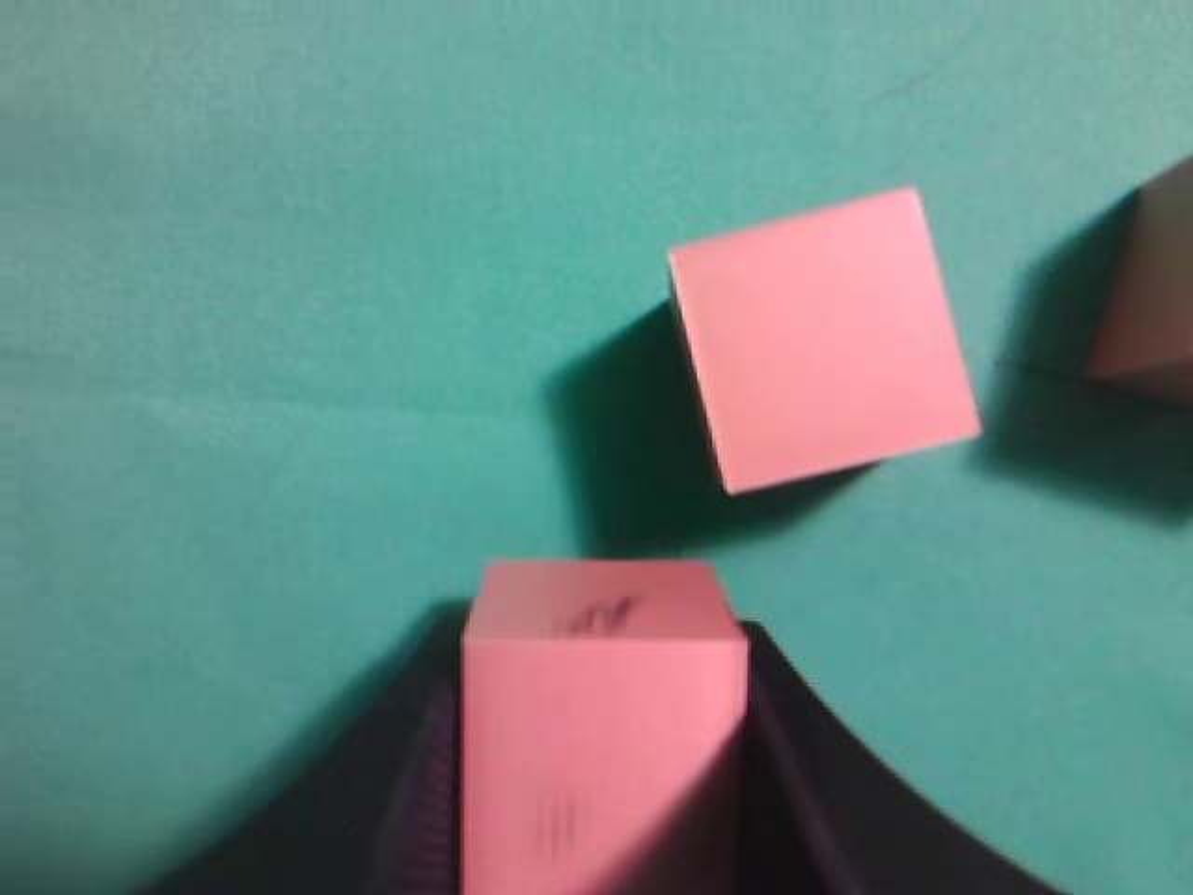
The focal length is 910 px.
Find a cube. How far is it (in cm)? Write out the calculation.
Pixel: (813, 316)
Edge pixels: (696, 375), (950, 309)
Size in pixels = sqrt((950 - 696)**2 + (375 - 309)**2) = 262 px
Physical size ~ 3.1 cm
Depth = focal length * physical size / size in pixels = 910 * 3.1 / 262 = 10.8 cm
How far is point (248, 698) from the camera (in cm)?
14.5
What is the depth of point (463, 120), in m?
0.15
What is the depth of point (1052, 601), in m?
0.14
